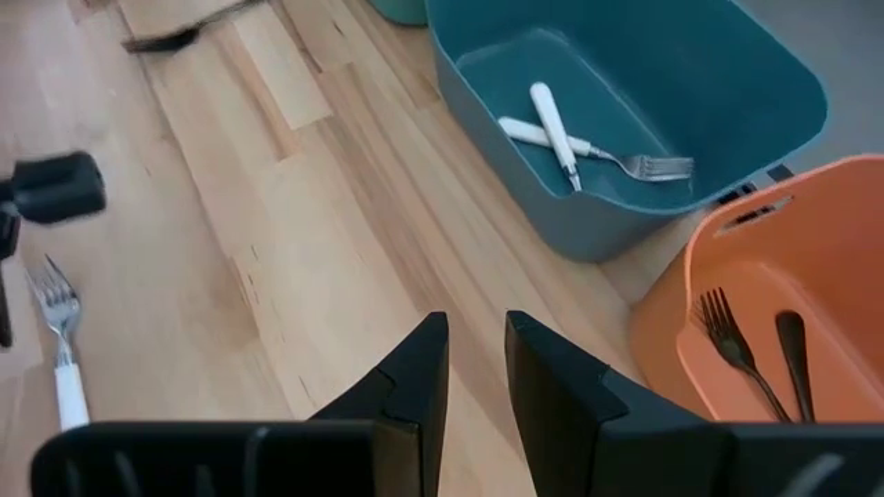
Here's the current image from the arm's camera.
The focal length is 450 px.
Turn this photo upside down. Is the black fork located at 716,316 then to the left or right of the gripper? left
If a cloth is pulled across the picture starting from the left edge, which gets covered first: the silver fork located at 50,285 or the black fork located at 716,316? the silver fork
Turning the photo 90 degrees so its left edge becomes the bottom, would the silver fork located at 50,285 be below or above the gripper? below
